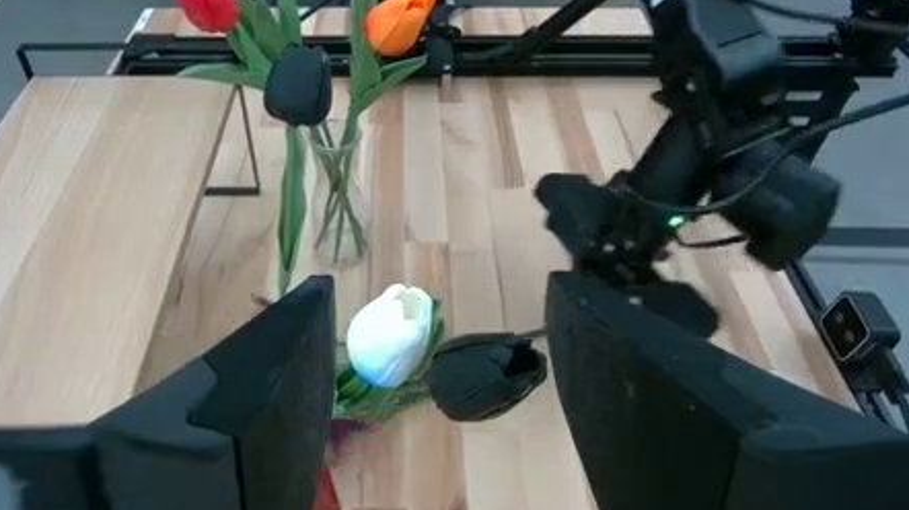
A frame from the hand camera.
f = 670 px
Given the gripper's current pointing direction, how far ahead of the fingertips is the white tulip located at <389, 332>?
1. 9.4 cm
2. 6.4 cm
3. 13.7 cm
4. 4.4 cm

3

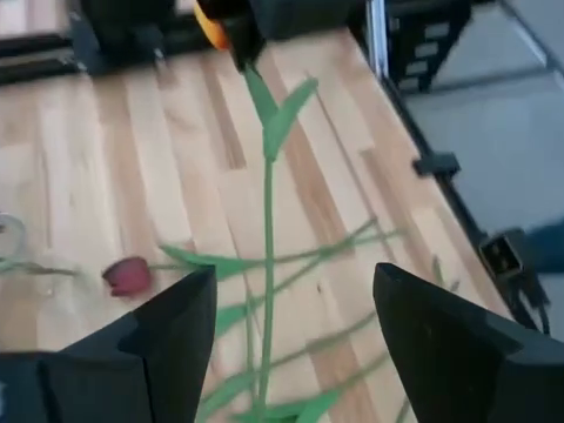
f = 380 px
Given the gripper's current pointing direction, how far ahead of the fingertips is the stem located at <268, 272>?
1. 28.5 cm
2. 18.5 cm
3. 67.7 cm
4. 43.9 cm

1

